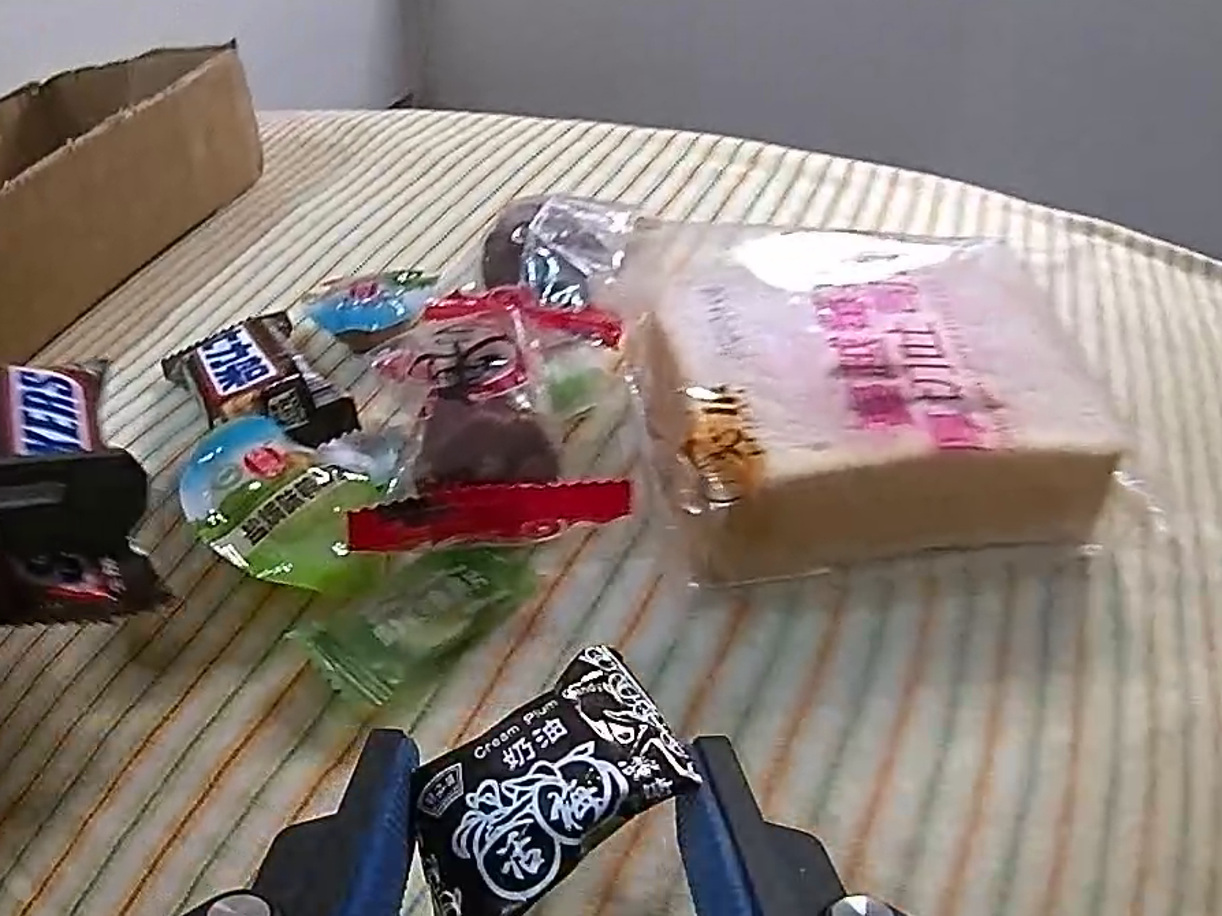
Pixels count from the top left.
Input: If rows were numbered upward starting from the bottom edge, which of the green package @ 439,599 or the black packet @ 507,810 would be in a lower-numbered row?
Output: The black packet
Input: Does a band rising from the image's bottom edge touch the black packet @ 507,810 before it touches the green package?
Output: Yes
